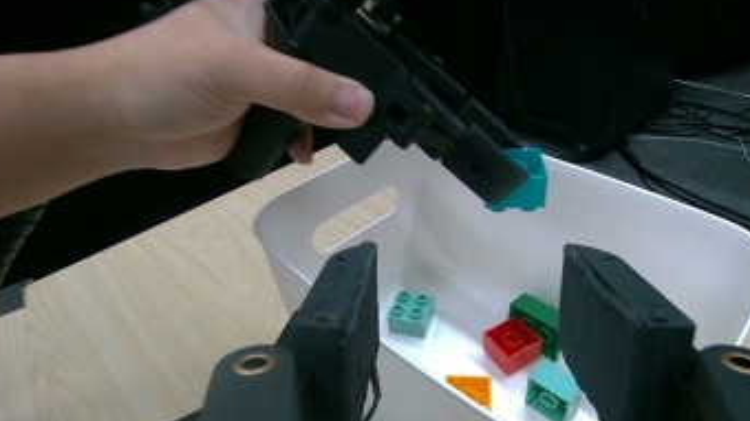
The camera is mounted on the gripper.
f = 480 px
Q1. So that the arms' paths don't cross, which object should the right-hand arm in the image handle, the pale teal brick @ 411,314 or the dark green brick @ 537,316?
A1. The dark green brick.

Q2. Would a block dropped immediately to the image-right of the pale teal brick @ 411,314 crowd the space between the pale teal brick @ 411,314 and the dark green brick @ 537,316?
A2. Yes.

